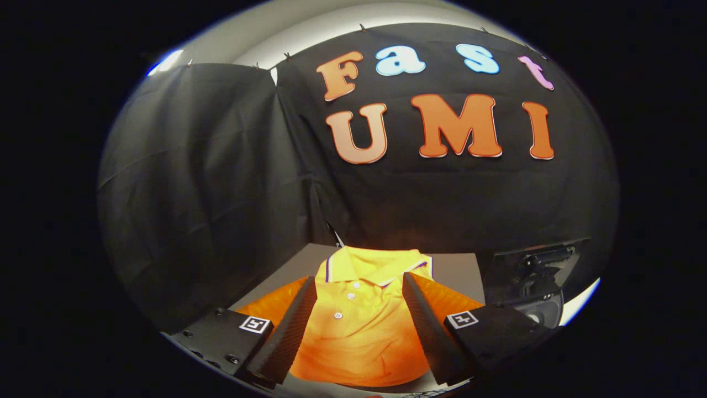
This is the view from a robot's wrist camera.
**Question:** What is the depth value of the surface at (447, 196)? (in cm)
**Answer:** About 76 cm

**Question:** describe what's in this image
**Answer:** A fisheye view of a gripper in front of a yellow-orange collared shirt on a table, with black curtains behind it and colorful letters spelling "Fast UMI".

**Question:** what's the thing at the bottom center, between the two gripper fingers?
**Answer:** It's a yellow-orange shirt with a collar and buttons.

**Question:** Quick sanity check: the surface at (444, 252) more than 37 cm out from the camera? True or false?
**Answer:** True

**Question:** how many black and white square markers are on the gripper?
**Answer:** There are two, one on each side of the gripper.

